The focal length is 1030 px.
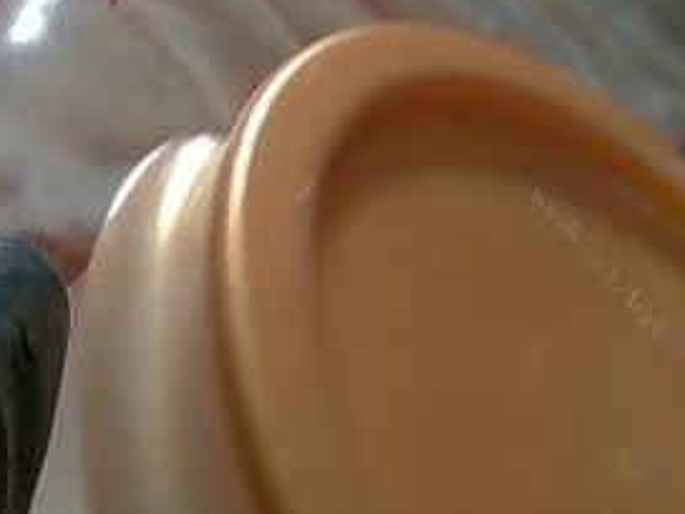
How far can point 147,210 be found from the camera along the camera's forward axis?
0.114m

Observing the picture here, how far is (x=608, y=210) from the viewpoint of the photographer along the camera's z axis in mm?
173

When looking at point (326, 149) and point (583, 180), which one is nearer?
point (326, 149)

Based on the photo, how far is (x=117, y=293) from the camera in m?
0.107

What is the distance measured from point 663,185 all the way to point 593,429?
0.057 meters

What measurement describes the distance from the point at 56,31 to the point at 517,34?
169 millimetres

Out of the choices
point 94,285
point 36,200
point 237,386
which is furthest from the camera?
point 36,200

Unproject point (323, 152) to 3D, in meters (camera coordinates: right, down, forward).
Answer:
(-0.002, -0.013, 0.122)

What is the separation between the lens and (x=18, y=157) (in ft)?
0.554

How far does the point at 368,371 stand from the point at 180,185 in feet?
0.100

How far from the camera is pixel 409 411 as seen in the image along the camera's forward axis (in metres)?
0.118

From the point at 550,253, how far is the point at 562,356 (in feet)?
0.065

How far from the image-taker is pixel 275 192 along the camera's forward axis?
0.364 feet

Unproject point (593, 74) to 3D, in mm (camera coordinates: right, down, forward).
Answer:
(82, -60, 334)

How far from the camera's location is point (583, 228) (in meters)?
0.168

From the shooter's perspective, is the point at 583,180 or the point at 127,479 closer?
the point at 127,479

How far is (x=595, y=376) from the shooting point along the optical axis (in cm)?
14.7

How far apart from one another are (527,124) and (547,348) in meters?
0.040

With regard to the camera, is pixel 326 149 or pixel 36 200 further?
pixel 36 200

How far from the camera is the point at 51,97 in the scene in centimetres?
18.2

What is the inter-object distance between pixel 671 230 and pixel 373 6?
12.5 centimetres

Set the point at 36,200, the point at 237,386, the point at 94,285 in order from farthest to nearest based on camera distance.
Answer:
the point at 36,200 > the point at 94,285 > the point at 237,386

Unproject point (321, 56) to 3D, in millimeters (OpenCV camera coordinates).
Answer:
(-3, -26, 133)
